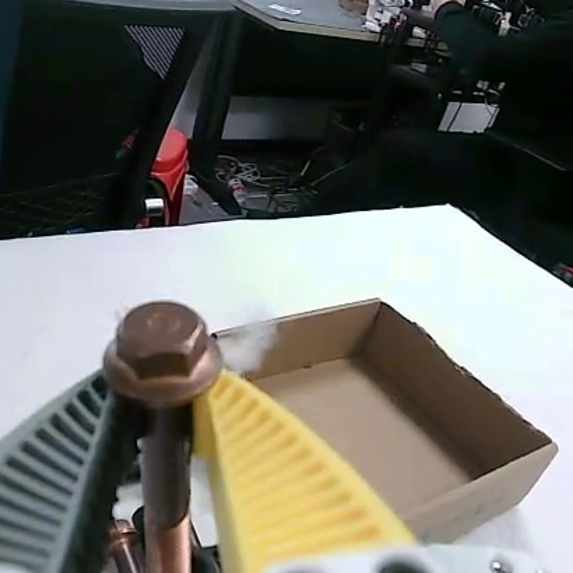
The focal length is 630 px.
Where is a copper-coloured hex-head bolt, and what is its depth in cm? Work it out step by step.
Pixel: (162, 357)
Opposite edges: (117, 333), (215, 380)
Apparent span = sqrt((215 - 117)^2 + (380 - 333)^2) = 109 px
True span: about 2.0 cm
Distance = focal length * true span / apparent span = 630 * 2.0 / 109 = 11.6 cm
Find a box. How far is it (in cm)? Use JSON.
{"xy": [452, 457], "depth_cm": 45.8}
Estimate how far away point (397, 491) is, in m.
0.427
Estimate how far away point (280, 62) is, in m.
2.445
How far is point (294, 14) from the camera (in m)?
2.145
